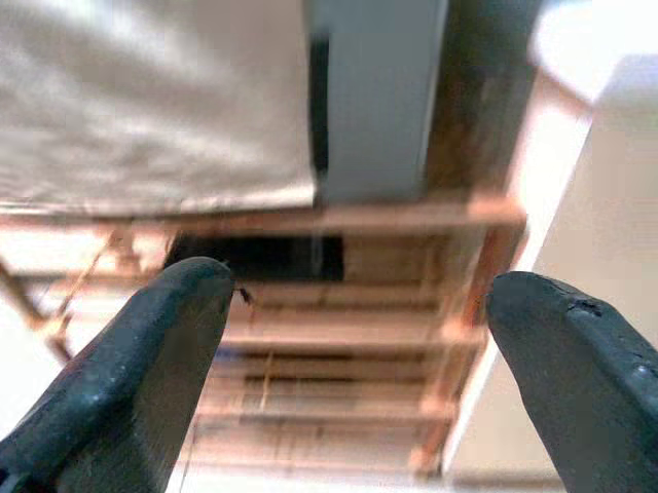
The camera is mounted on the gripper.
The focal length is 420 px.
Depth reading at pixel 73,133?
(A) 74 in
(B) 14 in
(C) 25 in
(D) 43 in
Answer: (B) 14 in
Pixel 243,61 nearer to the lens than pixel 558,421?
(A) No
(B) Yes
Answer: (A) No
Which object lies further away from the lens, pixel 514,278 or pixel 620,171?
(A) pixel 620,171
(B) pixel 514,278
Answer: (A) pixel 620,171
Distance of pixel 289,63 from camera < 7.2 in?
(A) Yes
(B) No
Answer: (B) No
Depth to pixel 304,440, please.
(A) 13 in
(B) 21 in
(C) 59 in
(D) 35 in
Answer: (D) 35 in
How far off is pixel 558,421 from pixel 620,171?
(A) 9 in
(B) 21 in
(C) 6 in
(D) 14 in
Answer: (D) 14 in
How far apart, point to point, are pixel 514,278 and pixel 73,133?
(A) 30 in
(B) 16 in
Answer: (B) 16 in
